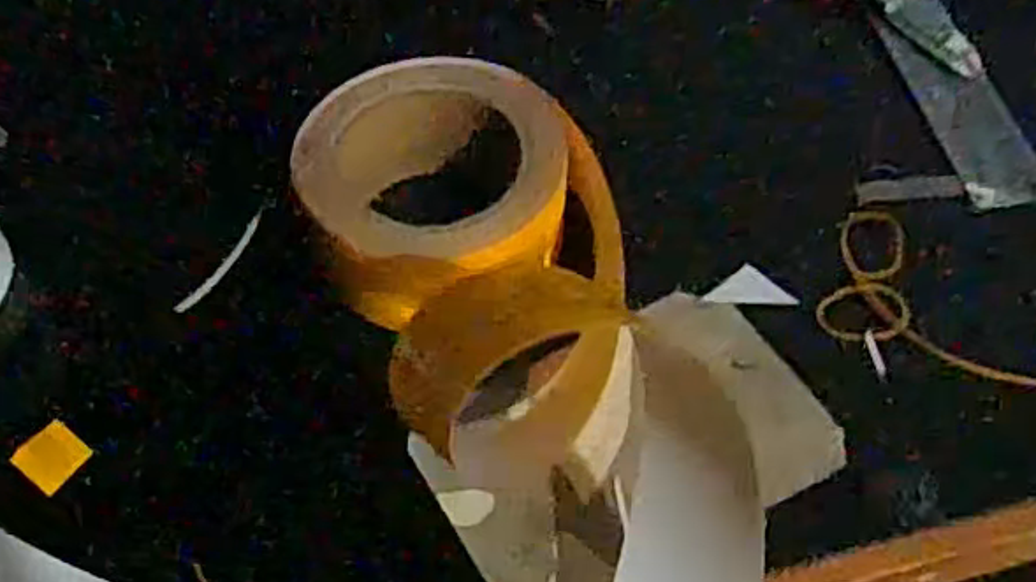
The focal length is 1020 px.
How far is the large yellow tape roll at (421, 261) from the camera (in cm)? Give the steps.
Edge pixels: (314, 232), (571, 118)
Real size ≈ 12.1 cm
Apparent size = sqrt((571 - 314)^2 + (232 - 118)^2) = 281 px
Distance = focal length * real size / apparent size = 1020 * 12.1 / 281 = 43.9 cm
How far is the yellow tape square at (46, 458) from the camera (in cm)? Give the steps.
Edge pixels: (75, 432), (27, 481)
Real size ≈ 2.9 cm
Apparent size = sqrt((75 - 27)^2 + (481 - 432)^2) = 69 px
Distance = focal length * real size / apparent size = 1020 * 2.9 / 69 = 42.9 cm
